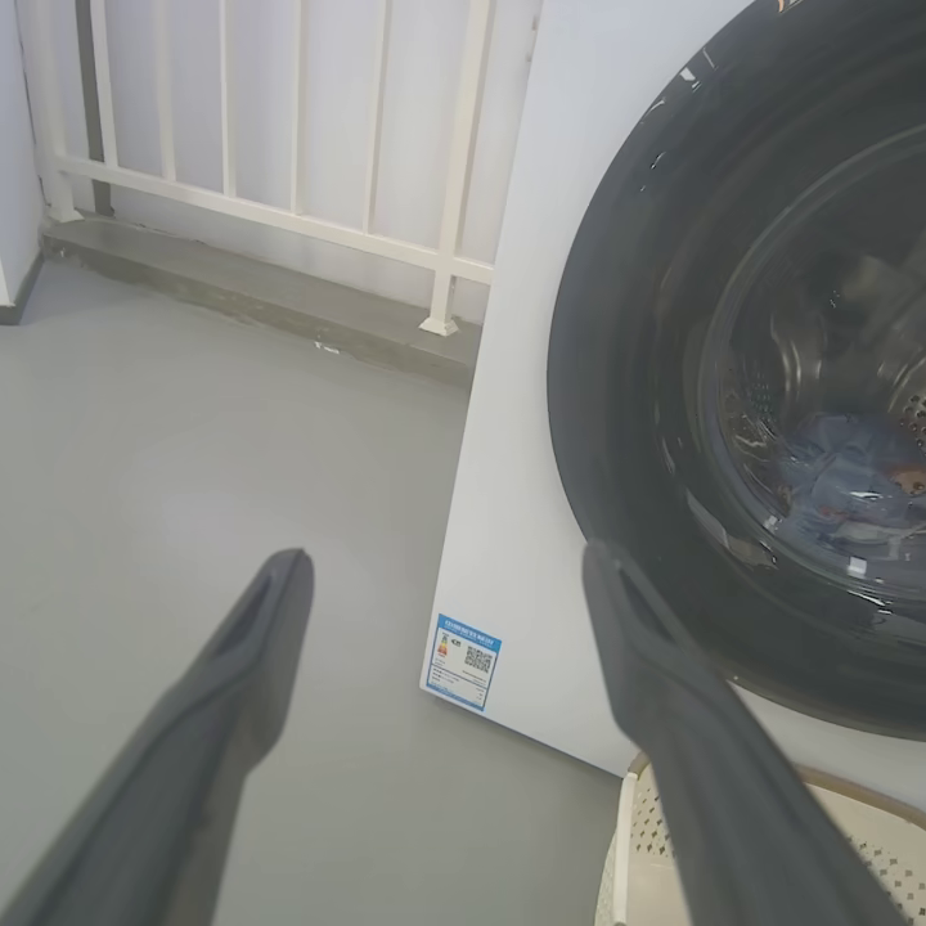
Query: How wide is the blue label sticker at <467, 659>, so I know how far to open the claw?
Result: 6.5 centimetres
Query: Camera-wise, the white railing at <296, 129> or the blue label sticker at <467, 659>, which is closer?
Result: the blue label sticker
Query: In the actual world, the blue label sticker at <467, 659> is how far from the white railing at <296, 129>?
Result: 115.9 centimetres
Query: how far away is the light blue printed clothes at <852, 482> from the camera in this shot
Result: 47.4 centimetres
